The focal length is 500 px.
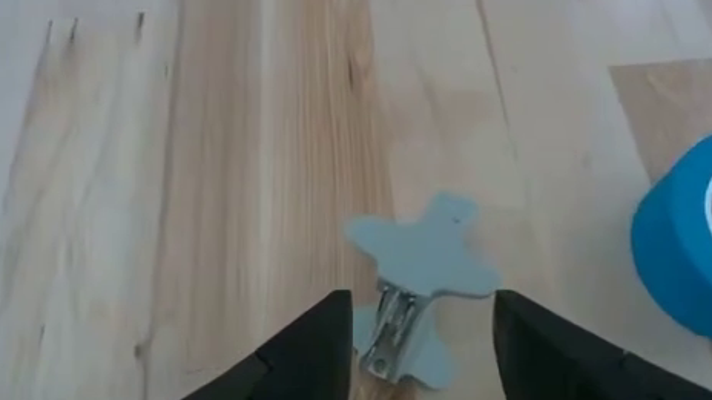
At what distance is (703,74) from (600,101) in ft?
0.145

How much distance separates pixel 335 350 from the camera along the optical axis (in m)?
0.080

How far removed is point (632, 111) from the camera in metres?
0.178

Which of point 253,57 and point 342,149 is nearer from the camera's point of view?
point 342,149

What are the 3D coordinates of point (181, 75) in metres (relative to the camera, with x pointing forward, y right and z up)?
(0.196, -0.066, 0.047)

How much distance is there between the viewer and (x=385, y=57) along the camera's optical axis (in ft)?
0.640

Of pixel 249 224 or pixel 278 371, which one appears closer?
pixel 278 371

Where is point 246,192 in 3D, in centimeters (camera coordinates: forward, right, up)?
(17.1, -3.7, 0.2)

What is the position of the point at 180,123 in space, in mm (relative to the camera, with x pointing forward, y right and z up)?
(185, -64, 28)

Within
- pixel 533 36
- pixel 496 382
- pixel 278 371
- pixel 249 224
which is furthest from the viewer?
pixel 533 36

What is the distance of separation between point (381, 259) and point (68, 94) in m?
0.146

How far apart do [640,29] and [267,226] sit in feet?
0.543

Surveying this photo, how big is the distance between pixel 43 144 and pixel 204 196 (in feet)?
0.213

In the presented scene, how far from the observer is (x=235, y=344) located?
0.147 meters

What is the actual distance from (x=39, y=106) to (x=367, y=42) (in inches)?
4.96

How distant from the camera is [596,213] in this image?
16.0 centimetres

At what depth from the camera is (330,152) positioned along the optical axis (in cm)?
17.6

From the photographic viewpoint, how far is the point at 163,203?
6.71 inches

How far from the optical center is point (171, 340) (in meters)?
0.149

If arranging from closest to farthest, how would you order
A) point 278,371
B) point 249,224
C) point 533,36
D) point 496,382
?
point 278,371 → point 496,382 → point 249,224 → point 533,36

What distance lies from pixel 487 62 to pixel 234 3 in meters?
0.107

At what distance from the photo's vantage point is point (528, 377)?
0.083 meters

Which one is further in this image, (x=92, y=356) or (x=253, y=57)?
(x=253, y=57)
